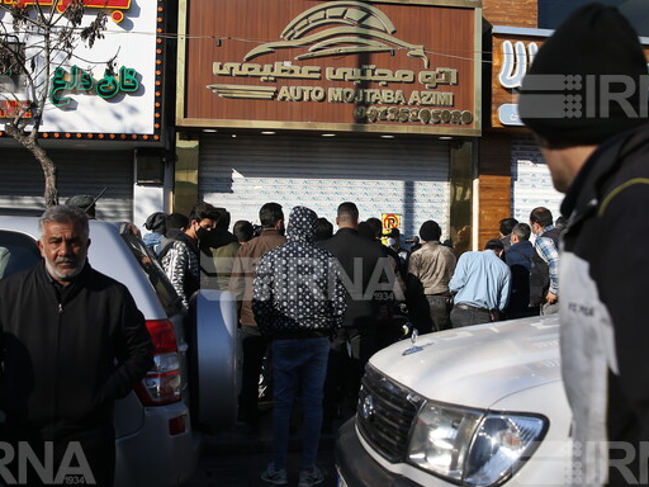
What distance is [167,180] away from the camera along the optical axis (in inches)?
554

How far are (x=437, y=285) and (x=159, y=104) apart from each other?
6.82 metres

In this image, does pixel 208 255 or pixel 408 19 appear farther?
pixel 408 19

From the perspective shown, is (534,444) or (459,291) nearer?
(534,444)

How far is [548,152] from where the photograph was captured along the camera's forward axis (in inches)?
60.9

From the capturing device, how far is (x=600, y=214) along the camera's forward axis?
137cm

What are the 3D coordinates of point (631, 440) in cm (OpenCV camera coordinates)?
(52, 34, 131)

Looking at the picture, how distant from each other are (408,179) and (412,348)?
11.2m

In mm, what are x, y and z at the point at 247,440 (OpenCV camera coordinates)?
(-634, 1654, 6753)

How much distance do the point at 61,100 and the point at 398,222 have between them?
5.97m

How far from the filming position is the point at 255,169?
1427 cm

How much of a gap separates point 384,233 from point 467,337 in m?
10.5

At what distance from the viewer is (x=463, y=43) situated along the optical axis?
14.0 metres

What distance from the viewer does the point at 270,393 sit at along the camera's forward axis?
850 cm

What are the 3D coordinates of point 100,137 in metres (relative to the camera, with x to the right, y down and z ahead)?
(-3.59, -1.71, 13.30)

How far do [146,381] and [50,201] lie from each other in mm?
6478

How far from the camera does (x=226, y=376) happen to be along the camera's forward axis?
4.40 meters

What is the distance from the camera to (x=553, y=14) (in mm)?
15404

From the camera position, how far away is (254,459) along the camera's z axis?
21.2 ft

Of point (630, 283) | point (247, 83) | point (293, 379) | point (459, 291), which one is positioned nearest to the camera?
point (630, 283)

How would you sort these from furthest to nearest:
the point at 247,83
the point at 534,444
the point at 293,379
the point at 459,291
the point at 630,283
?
the point at 247,83 → the point at 459,291 → the point at 293,379 → the point at 534,444 → the point at 630,283

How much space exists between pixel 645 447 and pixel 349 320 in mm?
6128
